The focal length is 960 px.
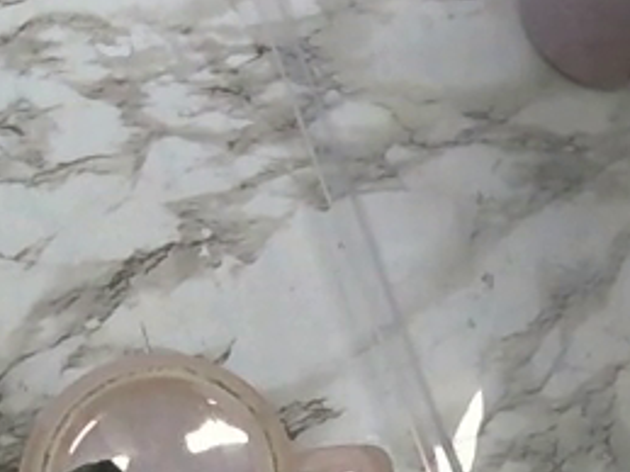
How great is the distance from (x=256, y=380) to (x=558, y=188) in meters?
0.194

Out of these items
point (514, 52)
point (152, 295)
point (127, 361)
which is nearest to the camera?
point (127, 361)

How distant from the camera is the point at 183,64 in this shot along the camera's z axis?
0.488m

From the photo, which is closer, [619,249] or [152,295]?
[152,295]

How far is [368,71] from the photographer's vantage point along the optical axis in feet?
1.665

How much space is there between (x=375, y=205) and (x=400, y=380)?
8.9 cm

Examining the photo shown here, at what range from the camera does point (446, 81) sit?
51.6cm

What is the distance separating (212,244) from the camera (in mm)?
456

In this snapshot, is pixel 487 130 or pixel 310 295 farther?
pixel 487 130

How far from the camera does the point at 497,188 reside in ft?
1.631

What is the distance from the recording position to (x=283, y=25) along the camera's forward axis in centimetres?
50.8

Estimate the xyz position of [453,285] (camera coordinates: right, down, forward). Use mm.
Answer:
(69, 25, 471)

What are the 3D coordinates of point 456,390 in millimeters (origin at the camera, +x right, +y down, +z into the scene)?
(68, 74, 450)

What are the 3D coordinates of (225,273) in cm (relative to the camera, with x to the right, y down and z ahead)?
(-4.0, 1.8, 45.1)

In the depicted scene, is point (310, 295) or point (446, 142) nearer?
point (310, 295)

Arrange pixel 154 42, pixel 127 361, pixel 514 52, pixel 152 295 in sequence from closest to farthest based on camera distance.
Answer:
1. pixel 127 361
2. pixel 152 295
3. pixel 154 42
4. pixel 514 52

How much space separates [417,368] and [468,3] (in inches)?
8.34

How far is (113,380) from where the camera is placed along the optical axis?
0.308m

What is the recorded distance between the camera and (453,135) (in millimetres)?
504

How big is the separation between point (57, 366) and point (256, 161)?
0.134 meters

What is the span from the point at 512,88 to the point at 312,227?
5.61 inches

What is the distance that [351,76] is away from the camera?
50.4cm

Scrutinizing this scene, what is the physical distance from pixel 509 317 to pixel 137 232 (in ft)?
0.598
